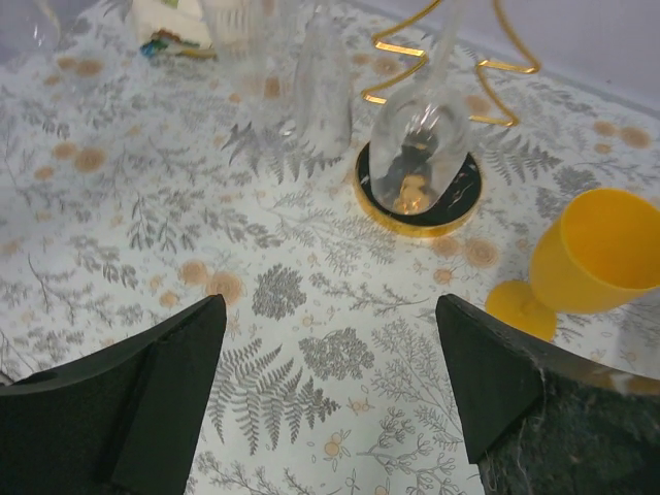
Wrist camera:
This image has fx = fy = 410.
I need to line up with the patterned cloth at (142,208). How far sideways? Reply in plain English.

Compared with the fingertips, the patterned cloth sits off to the side by 0.23 m to the left.

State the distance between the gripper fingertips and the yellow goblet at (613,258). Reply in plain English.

The distance from the fingertips to the yellow goblet is 0.28 m.

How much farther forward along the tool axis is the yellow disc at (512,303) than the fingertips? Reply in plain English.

The along-axis distance from the fingertips to the yellow disc at (512,303) works out to 0.15 m.

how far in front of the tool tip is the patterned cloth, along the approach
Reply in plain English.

Along where the gripper points, the separation between its tips and the patterned cloth is 0.26 m.

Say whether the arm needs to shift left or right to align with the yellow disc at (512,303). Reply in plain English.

To grasp the yellow disc at (512,303), the jaws have to slide right.

